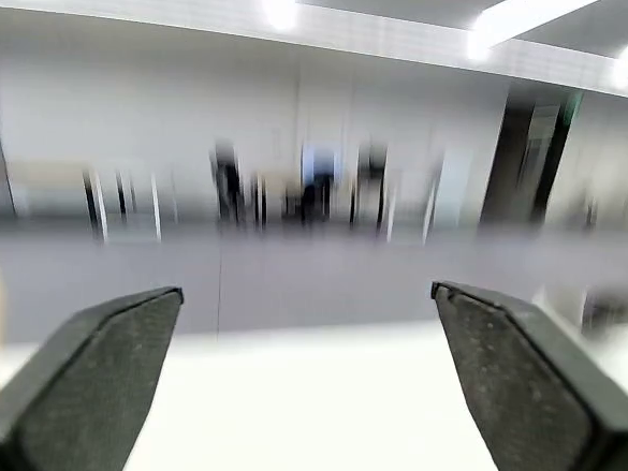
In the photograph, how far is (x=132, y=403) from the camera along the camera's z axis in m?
0.074

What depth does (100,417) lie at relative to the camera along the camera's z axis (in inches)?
2.46

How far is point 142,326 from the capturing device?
7.9 cm

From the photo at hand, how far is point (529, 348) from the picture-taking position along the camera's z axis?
0.059 m

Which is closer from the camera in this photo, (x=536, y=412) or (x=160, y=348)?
(x=536, y=412)

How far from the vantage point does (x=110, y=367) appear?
6.6cm

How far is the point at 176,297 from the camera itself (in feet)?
0.320

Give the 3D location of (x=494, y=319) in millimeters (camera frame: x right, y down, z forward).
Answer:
(38, 18, 68)

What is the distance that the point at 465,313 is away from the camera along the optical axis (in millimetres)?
79

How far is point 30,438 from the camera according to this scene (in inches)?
1.82

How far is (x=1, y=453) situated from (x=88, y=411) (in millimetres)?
17

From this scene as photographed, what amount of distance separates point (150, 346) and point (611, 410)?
0.094 meters

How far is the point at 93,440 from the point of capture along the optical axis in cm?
6.0

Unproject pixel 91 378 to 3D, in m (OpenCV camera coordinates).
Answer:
(-0.042, 0.027, 0.060)

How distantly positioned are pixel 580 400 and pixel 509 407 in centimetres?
1.6

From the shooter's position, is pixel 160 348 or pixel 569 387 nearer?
pixel 569 387

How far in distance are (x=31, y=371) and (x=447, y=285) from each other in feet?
0.307

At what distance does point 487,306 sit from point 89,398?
0.271 feet

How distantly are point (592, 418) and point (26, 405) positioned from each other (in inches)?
3.34

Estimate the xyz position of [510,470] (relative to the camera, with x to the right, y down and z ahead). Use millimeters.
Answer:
(39, 46, 61)
